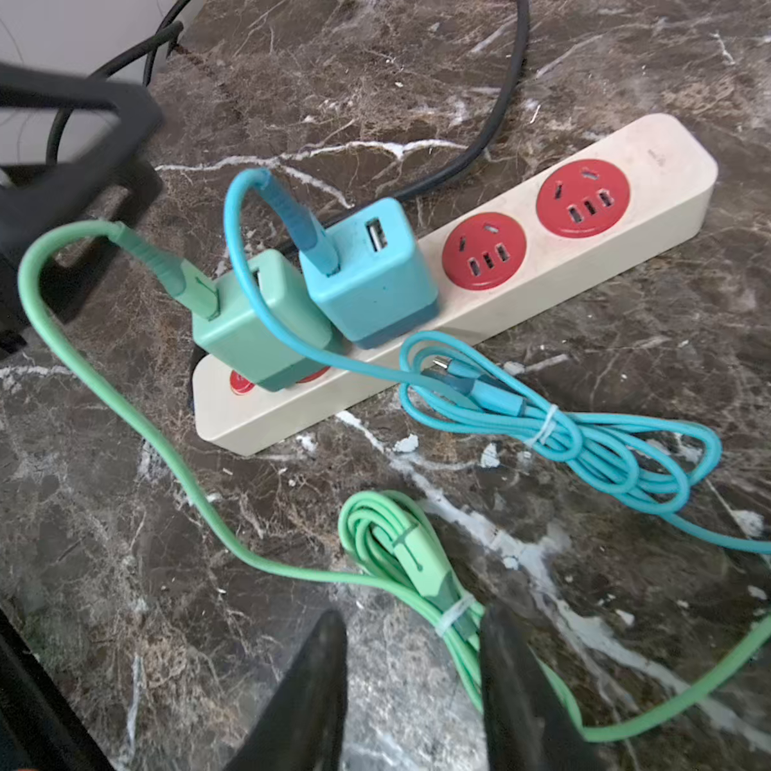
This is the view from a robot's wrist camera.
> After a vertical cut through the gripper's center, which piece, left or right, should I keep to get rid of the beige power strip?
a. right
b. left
b
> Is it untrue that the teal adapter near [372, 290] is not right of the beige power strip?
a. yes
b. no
b
